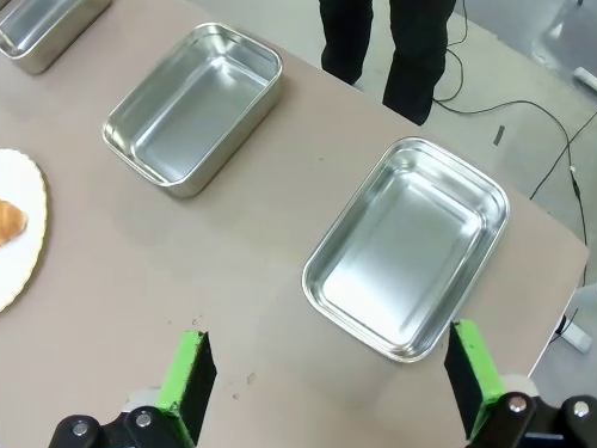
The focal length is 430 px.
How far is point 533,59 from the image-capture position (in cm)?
149.1

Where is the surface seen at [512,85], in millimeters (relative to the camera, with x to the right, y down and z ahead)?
(824, -533, 1459)

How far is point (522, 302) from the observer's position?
0.383m

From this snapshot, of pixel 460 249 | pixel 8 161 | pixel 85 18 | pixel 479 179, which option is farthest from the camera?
pixel 85 18

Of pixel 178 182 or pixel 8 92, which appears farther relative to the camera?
pixel 8 92

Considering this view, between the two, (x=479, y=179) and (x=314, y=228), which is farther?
(x=314, y=228)

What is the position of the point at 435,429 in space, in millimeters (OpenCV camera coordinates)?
(126, 191, 354)

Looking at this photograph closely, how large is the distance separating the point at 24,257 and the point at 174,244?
189mm

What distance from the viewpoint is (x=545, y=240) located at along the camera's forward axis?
1.307 ft

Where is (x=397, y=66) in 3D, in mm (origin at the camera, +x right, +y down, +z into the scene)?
(268, -430, 1102)

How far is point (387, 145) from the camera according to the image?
1.449 ft

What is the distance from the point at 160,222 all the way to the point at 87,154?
0.140 m

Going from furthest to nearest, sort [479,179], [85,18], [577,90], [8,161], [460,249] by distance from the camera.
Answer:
[577,90], [85,18], [8,161], [460,249], [479,179]

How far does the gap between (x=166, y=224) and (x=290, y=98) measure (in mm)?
193

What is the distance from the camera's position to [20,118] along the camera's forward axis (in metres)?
0.500

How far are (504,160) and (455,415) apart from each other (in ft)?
4.051

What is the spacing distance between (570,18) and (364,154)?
72.62 inches

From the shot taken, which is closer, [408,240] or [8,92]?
[408,240]

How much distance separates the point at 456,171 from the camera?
1.247 ft

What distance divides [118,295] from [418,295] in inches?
11.82

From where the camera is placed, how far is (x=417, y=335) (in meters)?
0.380

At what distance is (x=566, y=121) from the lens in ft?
4.594

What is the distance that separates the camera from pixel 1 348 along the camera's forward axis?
1.332 feet
